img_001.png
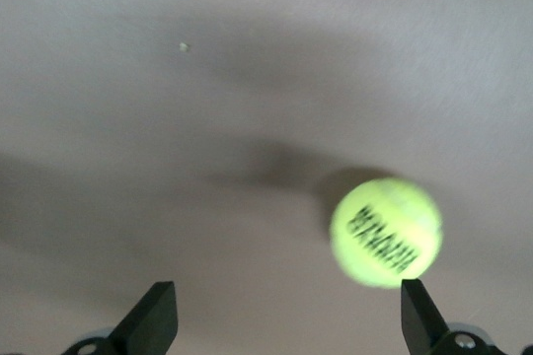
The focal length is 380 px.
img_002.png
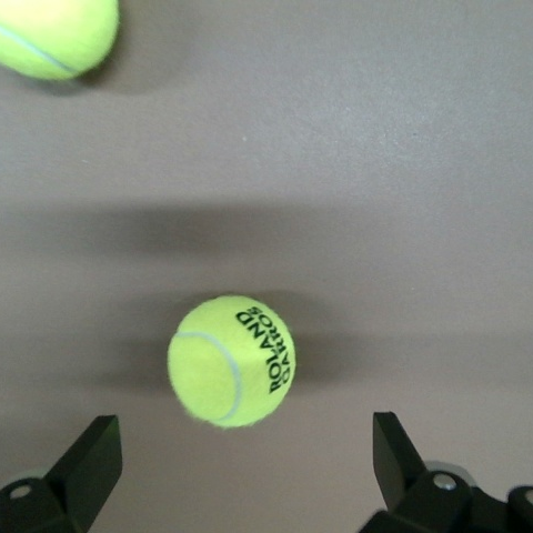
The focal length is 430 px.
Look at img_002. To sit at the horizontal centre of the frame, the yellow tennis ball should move right.
